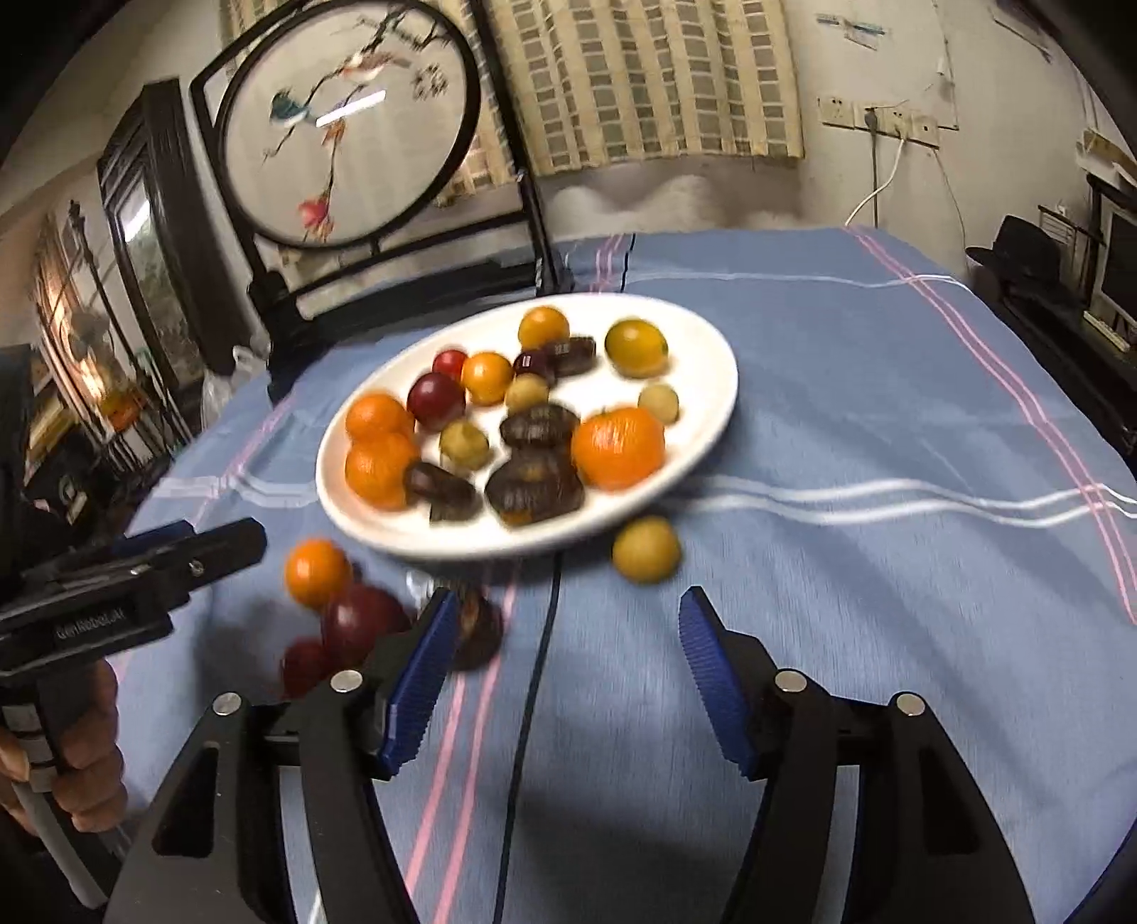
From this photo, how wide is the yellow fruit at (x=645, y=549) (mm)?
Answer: 28 mm
